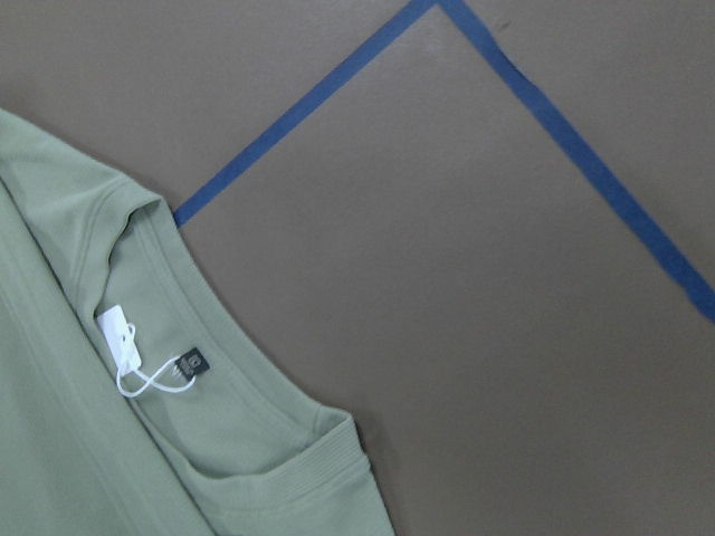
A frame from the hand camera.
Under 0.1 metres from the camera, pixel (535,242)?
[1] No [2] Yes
[1]
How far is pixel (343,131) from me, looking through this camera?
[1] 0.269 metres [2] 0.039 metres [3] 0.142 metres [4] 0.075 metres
[1]
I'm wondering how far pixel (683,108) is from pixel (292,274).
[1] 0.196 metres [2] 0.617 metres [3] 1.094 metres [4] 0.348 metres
[1]
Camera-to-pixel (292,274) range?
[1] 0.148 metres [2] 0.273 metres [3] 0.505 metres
[2]
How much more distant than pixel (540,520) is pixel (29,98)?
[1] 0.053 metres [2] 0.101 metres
[2]
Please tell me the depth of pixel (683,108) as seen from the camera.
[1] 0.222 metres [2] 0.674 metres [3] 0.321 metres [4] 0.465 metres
[1]
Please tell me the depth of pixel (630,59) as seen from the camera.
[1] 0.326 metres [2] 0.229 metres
[2]
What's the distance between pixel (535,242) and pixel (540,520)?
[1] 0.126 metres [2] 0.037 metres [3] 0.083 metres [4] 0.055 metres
[1]
